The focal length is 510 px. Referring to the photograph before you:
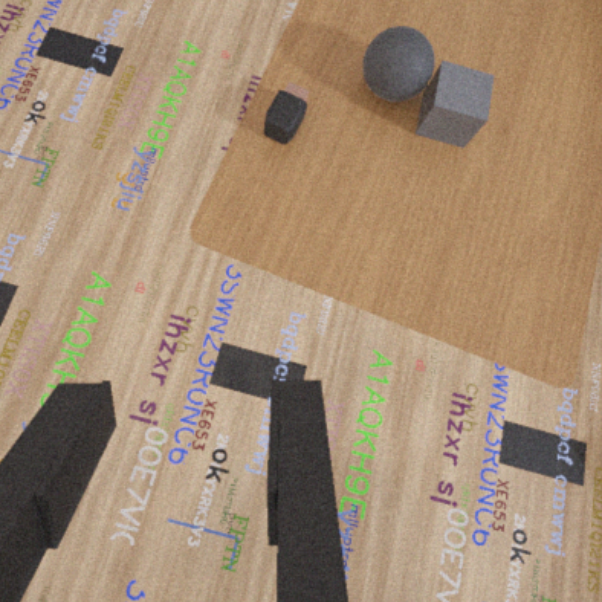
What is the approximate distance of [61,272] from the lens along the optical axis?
0.888ft

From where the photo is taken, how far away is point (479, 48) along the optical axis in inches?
13.20

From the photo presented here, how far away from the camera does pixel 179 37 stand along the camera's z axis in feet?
1.01

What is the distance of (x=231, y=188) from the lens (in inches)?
11.50

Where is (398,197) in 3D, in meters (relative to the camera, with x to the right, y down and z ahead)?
(0.058, -0.062, 0.304)

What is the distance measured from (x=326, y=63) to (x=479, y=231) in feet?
0.47

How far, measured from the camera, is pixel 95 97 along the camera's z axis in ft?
0.96

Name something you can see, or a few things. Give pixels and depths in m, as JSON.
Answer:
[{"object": "plug", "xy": [286, 113], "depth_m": 0.284}, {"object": "ball", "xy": [398, 63], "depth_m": 0.280}, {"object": "cube", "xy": [454, 104], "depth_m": 0.286}]

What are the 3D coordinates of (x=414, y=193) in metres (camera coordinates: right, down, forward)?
(0.069, -0.066, 0.306)

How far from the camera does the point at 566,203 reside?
318 millimetres

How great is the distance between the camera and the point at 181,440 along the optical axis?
0.858 feet

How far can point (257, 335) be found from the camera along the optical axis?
277 mm
